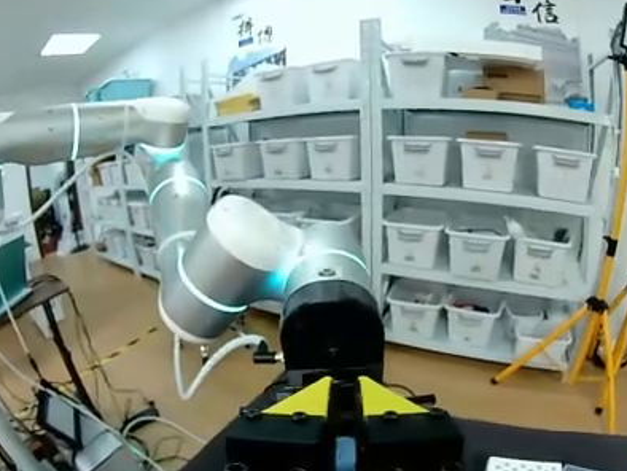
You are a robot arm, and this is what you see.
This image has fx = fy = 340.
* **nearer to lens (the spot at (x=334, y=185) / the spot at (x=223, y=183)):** The spot at (x=334, y=185)
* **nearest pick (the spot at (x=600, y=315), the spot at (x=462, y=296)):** The spot at (x=600, y=315)
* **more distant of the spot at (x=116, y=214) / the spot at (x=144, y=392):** The spot at (x=116, y=214)
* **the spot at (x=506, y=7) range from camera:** 1.40 m
